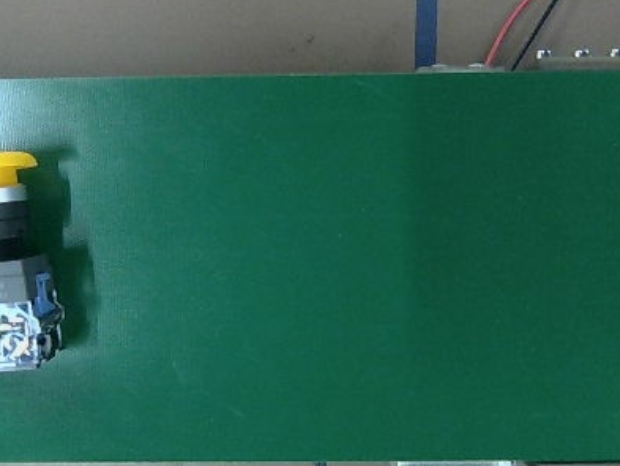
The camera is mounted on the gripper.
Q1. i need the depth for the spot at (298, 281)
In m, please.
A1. 0.29 meters, roughly.

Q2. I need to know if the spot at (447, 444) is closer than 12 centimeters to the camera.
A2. nope

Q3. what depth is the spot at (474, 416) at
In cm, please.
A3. I'd estimate 29 centimeters.

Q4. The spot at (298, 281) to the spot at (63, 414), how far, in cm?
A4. That's roughly 11 centimeters.

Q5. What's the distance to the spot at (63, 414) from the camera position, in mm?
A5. It's roughly 285 millimeters from the lens.

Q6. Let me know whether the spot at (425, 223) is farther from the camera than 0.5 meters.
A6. nope

